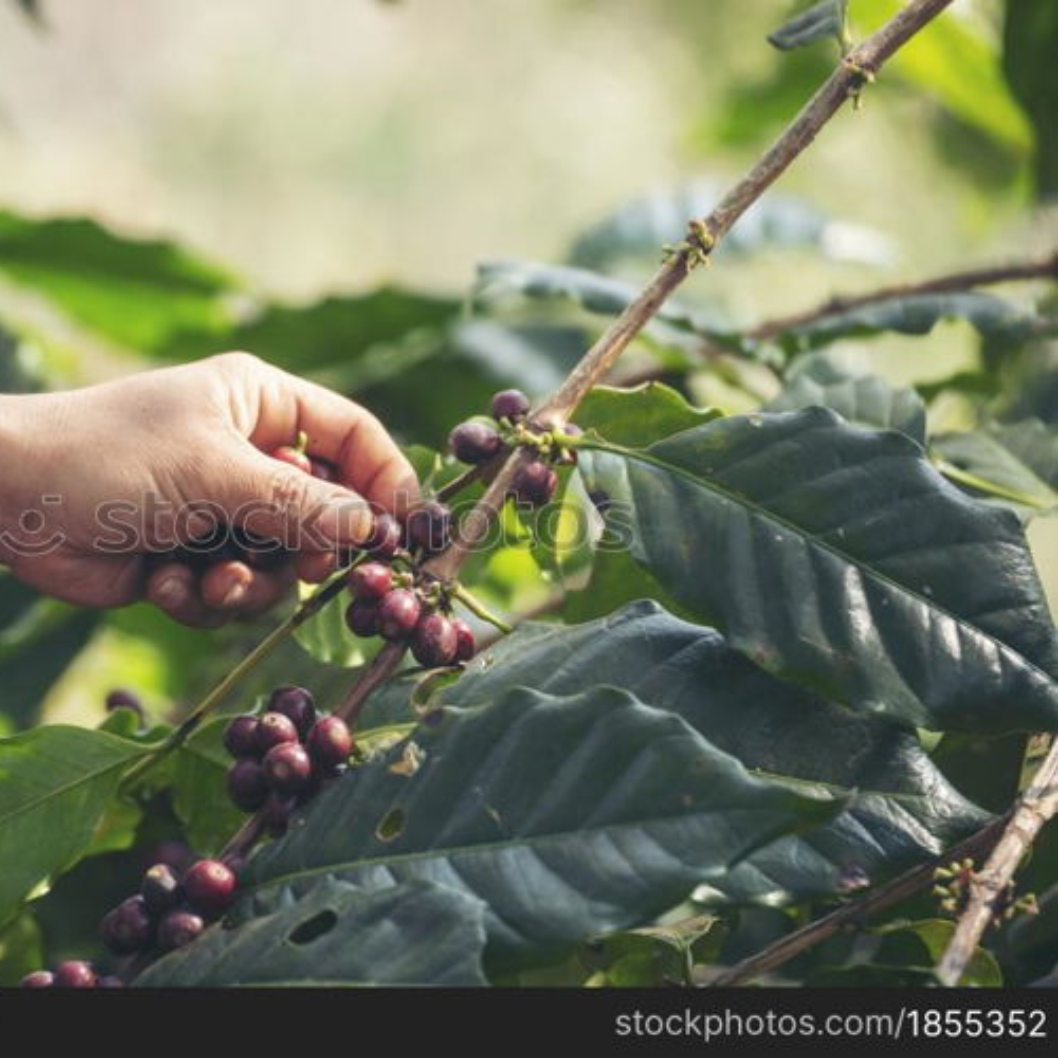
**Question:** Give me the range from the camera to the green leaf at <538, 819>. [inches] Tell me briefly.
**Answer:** Roughly 27.2 inches.

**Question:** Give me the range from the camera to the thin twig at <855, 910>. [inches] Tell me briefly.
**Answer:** Roughly 28.8 inches.

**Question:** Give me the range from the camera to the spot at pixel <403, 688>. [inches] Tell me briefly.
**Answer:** Roughly 31.1 inches.

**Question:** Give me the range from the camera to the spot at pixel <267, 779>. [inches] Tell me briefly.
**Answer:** Roughly 29.7 inches.

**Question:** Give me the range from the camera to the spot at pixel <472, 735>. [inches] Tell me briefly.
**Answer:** Roughly 28.2 inches.

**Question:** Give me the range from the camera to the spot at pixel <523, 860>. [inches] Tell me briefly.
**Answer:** Roughly 27.1 inches.

